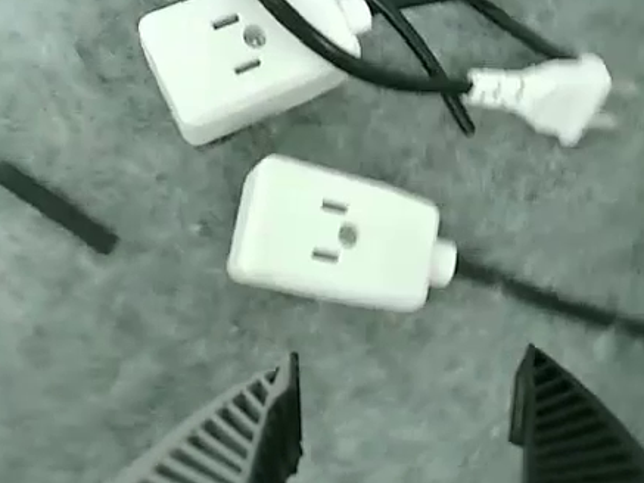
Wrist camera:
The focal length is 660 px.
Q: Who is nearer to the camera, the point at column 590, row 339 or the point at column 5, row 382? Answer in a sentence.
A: The point at column 590, row 339 and the point at column 5, row 382 differ in depth, and the closer of them is the point at column 5, row 382.
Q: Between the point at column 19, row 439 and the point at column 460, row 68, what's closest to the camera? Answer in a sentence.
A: Comparing the point at column 19, row 439 with the point at column 460, row 68, the nearer to the camera is the point at column 19, row 439.
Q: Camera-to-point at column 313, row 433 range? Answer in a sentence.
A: From where the picture was taken, the point at column 313, row 433 is about 178mm away.
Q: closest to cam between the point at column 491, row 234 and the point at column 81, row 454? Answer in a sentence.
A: The point at column 491, row 234 and the point at column 81, row 454 differ in depth, and the closer of them is the point at column 81, row 454.
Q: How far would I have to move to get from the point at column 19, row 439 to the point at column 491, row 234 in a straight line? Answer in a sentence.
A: The distance of the point at column 19, row 439 from the point at column 491, row 234 is about 136mm.
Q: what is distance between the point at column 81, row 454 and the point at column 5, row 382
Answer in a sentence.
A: The Euclidean distance from the point at column 81, row 454 to the point at column 5, row 382 measures 25mm.
